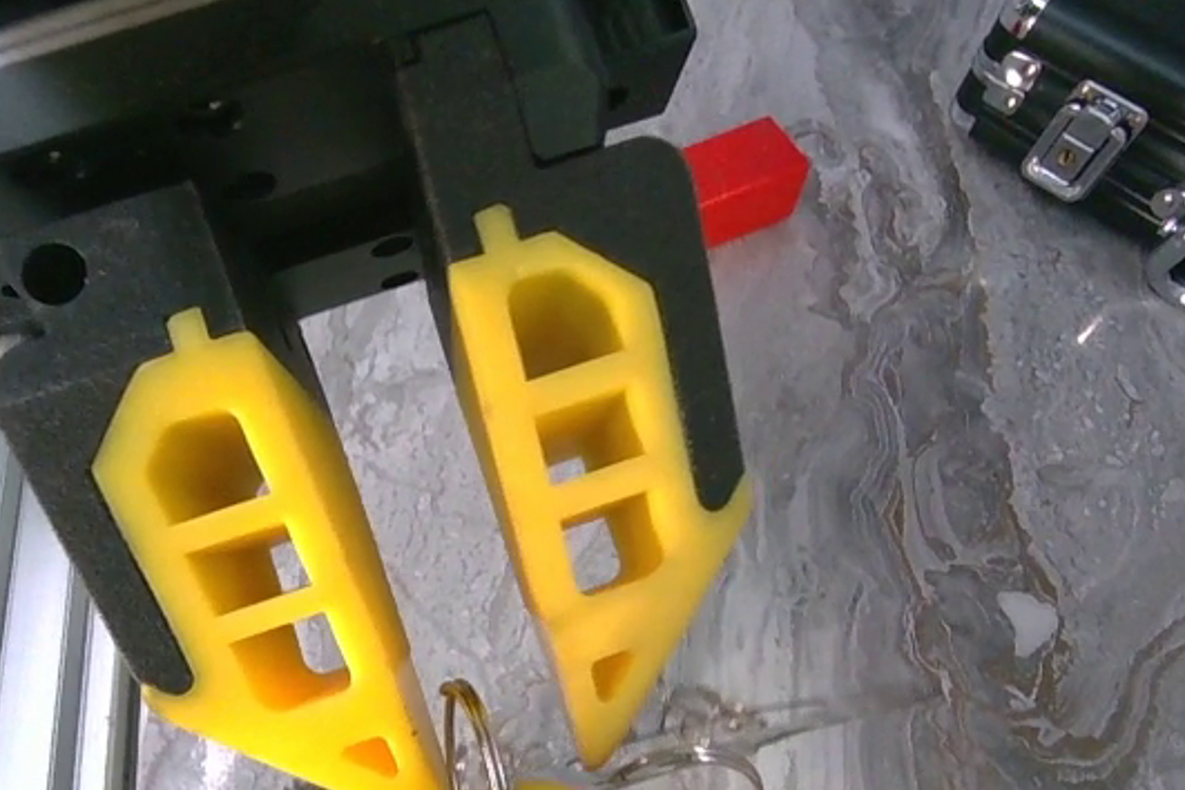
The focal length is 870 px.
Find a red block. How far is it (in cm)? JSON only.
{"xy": [750, 170], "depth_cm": 32.4}
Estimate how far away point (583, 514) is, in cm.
9.7
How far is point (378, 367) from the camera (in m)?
0.331
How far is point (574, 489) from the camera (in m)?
0.094
